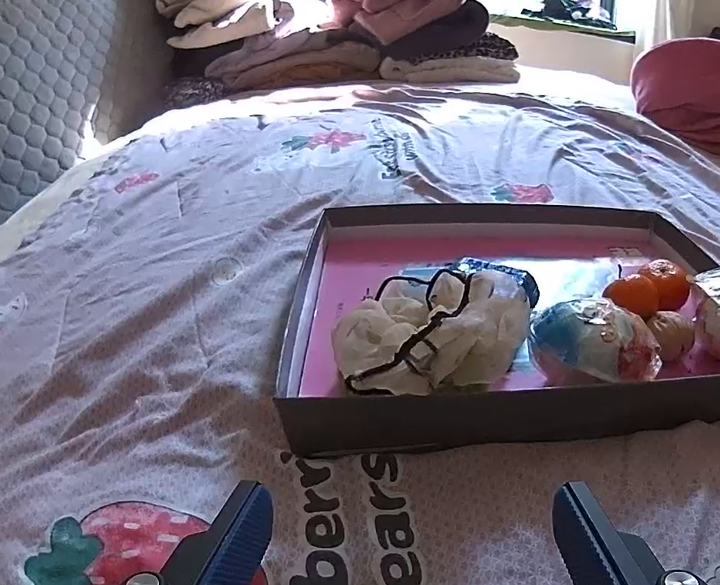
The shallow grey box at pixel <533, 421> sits 8 inches from the camera.
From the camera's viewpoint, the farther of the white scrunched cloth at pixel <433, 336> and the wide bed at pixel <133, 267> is the wide bed.
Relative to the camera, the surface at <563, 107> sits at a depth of 32 inches.
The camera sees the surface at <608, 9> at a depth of 109 inches.
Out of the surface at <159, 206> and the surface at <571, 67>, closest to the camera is the surface at <159, 206>.
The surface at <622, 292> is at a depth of 10 inches.
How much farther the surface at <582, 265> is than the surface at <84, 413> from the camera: 4 inches.
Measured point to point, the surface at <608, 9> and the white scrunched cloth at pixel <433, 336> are 151 inches apart.
